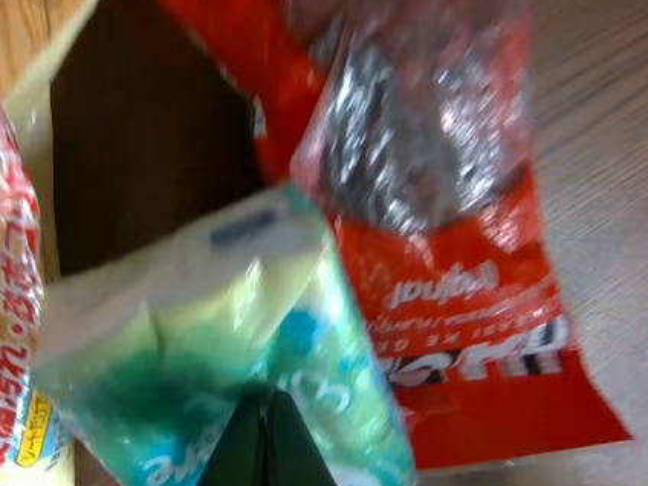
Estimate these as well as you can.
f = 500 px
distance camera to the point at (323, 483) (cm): 6.4
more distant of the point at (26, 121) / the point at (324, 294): point at (26, 121)
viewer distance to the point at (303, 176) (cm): 11.4
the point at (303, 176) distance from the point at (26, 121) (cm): 6.8
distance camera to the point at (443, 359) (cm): 13.0
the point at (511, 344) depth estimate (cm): 13.3
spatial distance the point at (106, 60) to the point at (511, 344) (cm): 12.6
